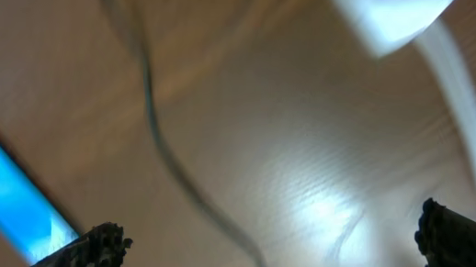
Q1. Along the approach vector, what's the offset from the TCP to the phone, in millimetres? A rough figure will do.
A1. 174

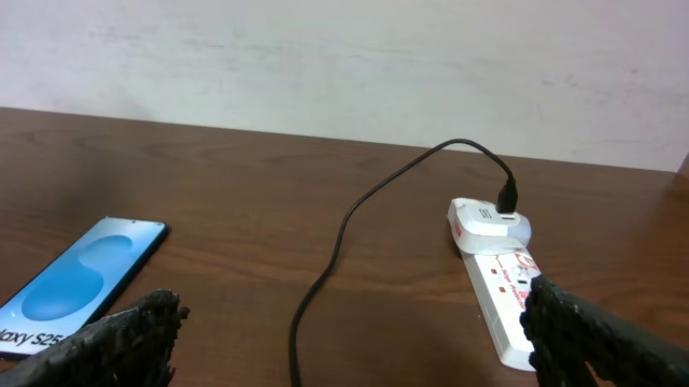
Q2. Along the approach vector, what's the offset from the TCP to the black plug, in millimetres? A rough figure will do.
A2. 259

